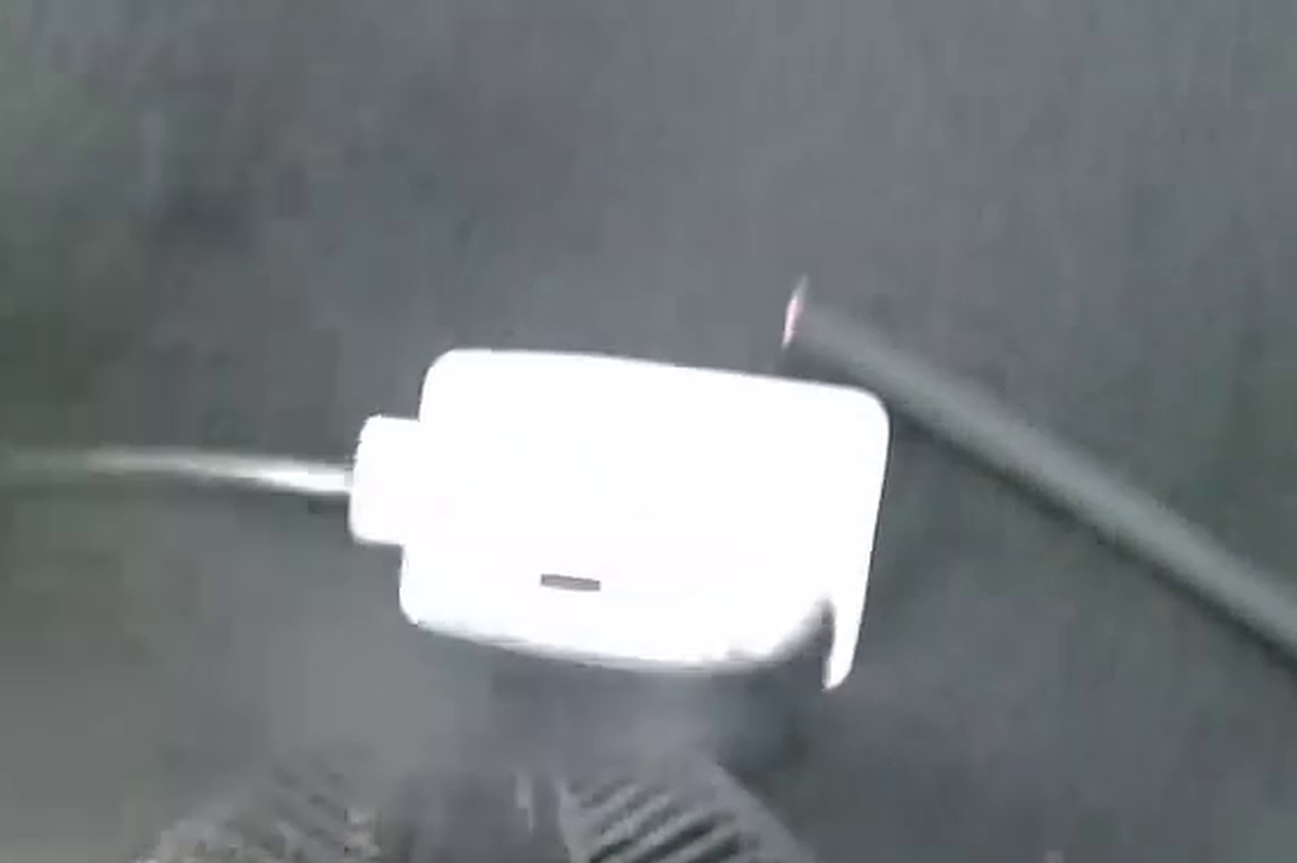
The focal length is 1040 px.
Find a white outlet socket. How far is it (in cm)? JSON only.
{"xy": [625, 506], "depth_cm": 11.6}
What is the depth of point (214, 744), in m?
0.129
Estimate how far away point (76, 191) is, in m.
0.122
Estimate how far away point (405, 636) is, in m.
0.127
